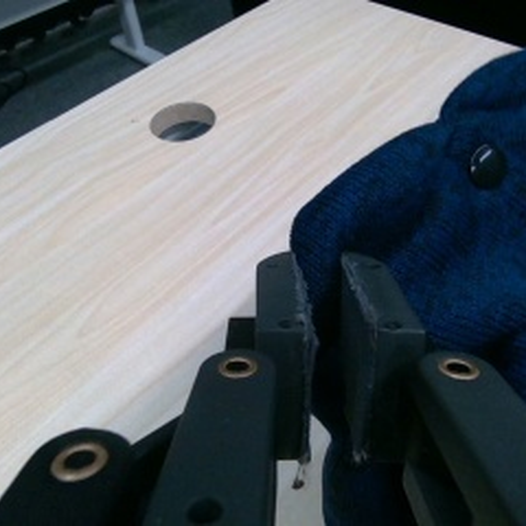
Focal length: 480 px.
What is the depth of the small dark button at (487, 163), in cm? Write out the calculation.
Real size ≈ 1.0 cm
Opposite edges: (487, 145), (487, 187)
Size in the image = 187 - 145 = 42 px
Distance = focal length × real size / size in the image = 480 × 1.0 / 42 = 11.4 cm
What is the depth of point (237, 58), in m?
0.414
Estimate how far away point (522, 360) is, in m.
0.093
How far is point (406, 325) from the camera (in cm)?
7.4
